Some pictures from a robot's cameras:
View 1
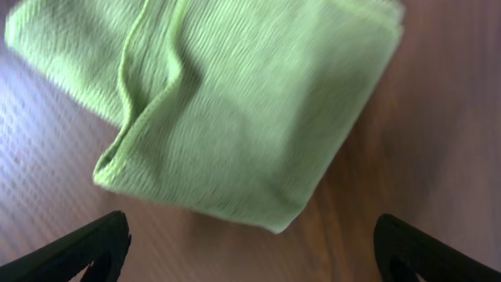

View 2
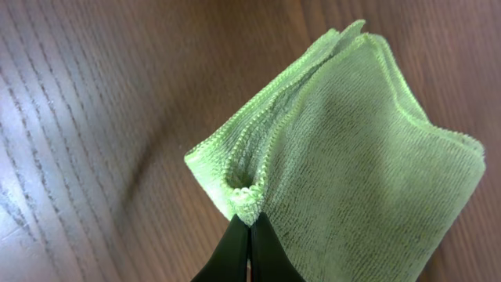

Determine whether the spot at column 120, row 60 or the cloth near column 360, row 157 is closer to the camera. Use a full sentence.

Out of the spot at column 120, row 60 and the cloth near column 360, row 157, closest to the camera is the spot at column 120, row 60.

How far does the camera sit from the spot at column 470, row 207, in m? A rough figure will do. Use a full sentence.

From the look of it, the spot at column 470, row 207 is 0.21 m from the camera.

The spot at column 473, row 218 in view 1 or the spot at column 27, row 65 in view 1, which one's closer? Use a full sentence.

The spot at column 27, row 65 in view 1 and the spot at column 473, row 218 in view 1 differ in depth, and the closer of them is the spot at column 27, row 65 in view 1.

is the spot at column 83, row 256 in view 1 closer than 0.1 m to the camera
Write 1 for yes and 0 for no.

1

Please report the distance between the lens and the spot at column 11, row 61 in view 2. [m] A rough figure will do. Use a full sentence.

The camera is separated from the spot at column 11, row 61 in view 2 by 0.13 m.

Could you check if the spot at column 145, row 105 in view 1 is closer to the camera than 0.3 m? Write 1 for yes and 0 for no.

1

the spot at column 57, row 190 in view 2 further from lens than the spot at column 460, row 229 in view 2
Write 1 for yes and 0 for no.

0

